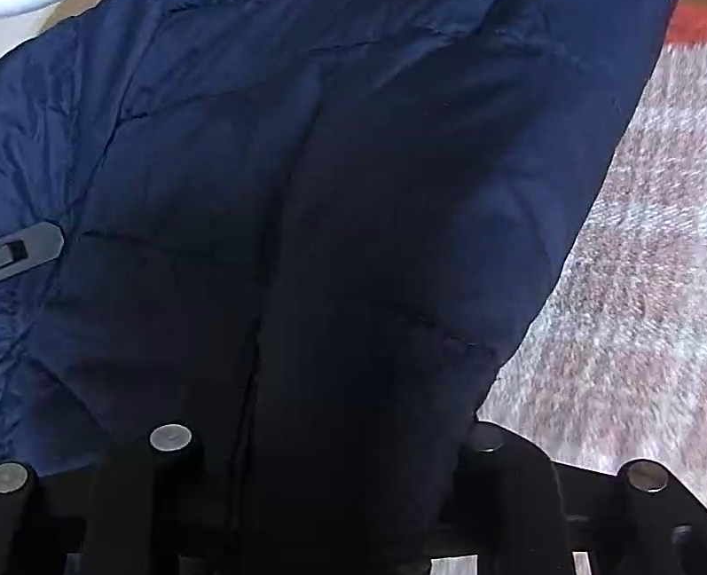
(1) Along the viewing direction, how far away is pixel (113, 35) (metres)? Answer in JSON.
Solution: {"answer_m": 0.215}
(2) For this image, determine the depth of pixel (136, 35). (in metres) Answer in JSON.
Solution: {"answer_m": 0.213}
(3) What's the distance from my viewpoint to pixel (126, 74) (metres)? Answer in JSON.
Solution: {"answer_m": 0.212}
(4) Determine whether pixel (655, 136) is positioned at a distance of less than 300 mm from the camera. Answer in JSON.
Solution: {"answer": true}
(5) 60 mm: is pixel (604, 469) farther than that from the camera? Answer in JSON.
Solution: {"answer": true}
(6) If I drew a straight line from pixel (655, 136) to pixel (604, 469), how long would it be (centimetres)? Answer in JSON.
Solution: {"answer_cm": 10.6}
